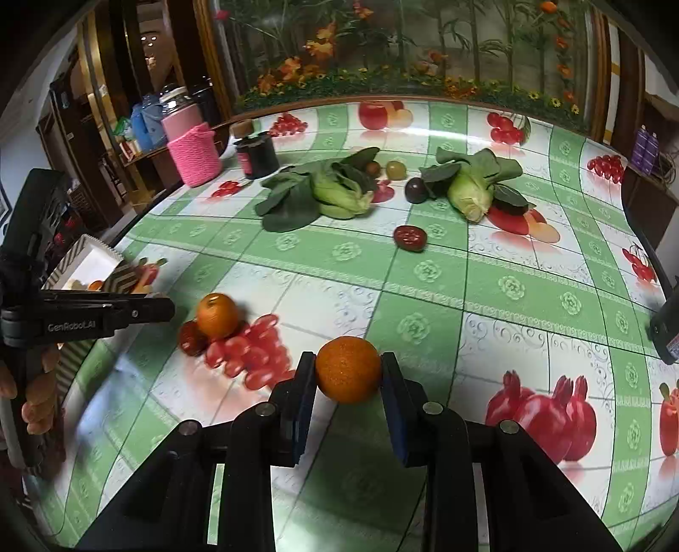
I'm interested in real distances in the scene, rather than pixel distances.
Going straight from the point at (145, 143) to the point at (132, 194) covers 30.3 inches.
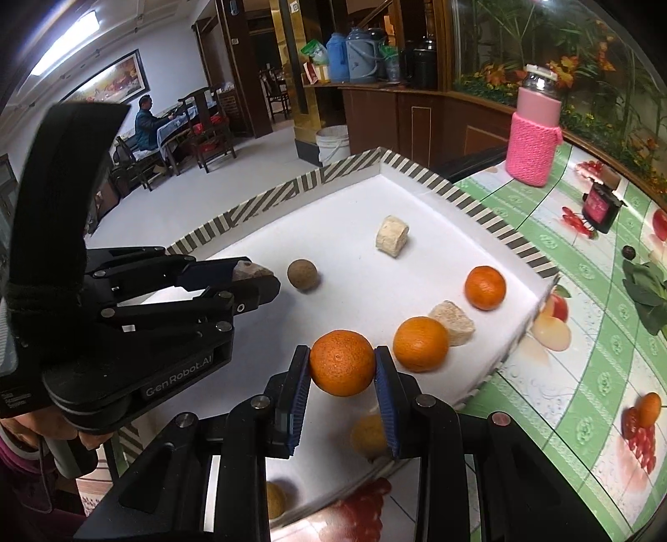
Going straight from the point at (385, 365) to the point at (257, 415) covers 2.1 inches.
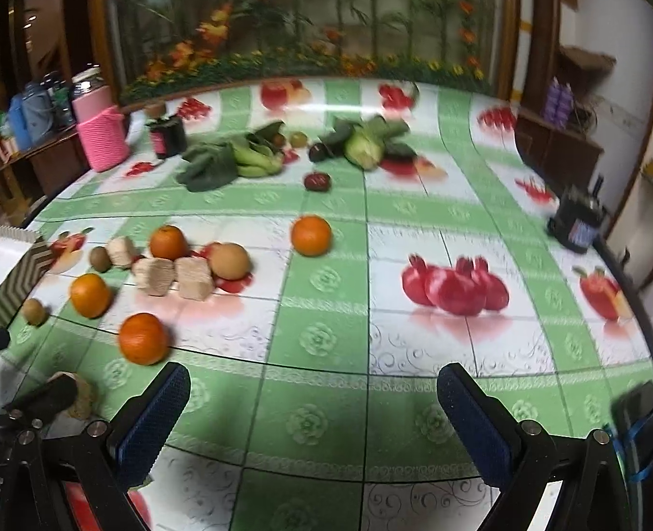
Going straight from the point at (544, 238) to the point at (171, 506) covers 15.0 inches.
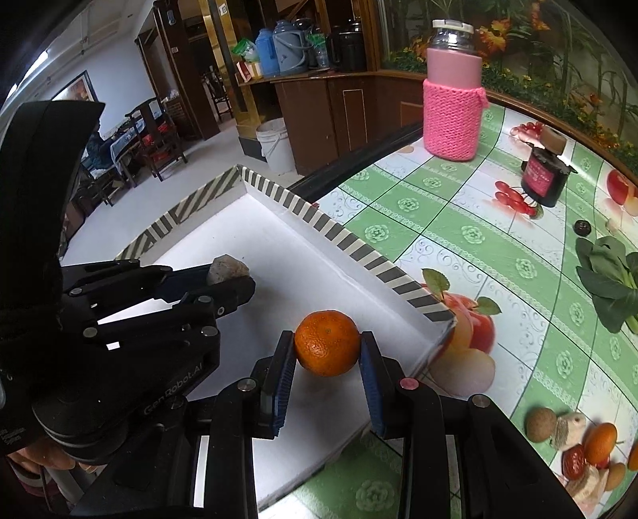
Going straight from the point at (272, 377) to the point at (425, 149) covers 12.9 inches.
